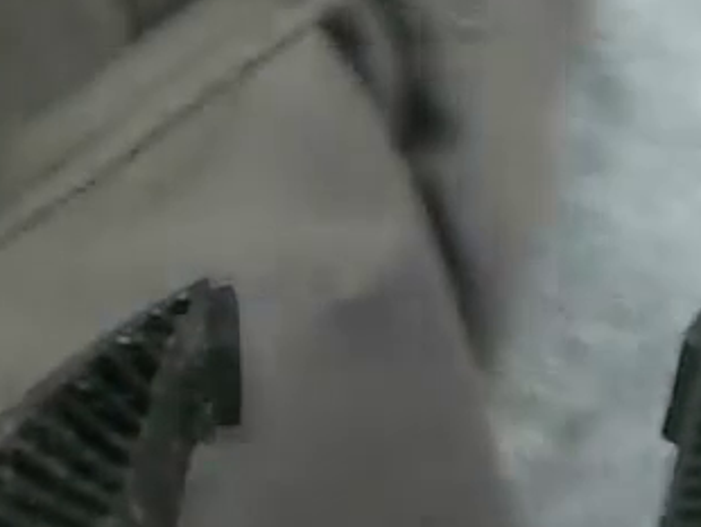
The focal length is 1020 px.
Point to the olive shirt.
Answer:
[152, 166]

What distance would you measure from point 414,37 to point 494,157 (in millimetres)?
25

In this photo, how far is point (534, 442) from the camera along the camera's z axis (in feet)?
0.626

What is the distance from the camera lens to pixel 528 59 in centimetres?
17.0

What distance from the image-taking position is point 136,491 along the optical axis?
100mm

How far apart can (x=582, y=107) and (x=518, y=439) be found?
0.061m

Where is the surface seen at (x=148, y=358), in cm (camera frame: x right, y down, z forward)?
(-2.3, 1.1, 11.6)

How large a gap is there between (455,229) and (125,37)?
0.210 feet

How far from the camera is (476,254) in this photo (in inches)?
7.06

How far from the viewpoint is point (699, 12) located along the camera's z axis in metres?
0.172

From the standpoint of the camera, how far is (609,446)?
0.192m

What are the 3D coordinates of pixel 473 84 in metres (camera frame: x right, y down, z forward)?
(0.020, -0.029, 0.168)

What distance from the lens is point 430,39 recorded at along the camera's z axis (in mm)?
165

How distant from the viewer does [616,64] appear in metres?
0.174

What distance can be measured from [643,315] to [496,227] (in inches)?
1.24
